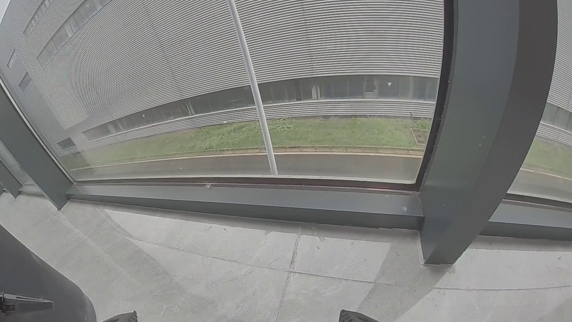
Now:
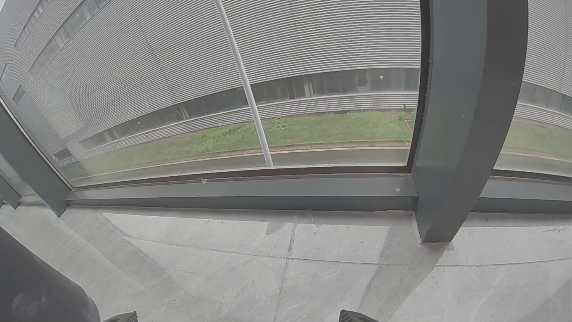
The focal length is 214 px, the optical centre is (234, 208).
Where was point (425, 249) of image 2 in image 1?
[427, 270]
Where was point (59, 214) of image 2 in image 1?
[59, 207]
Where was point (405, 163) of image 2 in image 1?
[413, 181]
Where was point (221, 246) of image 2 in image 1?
[222, 254]
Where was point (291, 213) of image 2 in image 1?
[296, 225]
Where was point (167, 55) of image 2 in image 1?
[177, 55]
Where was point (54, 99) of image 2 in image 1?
[58, 92]
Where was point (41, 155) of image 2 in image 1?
[44, 147]
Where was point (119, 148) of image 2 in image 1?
[123, 146]
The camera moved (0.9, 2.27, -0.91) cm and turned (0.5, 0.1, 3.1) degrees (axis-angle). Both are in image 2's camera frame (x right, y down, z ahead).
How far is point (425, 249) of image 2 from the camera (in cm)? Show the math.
In image 1: (427, 270)
Lens distortion: too large to triangulate
Depth ≈ 31.6 cm
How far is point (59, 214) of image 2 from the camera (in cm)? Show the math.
In image 1: (59, 207)
Lens distortion: too large to triangulate
Depth ≈ 95.6 cm
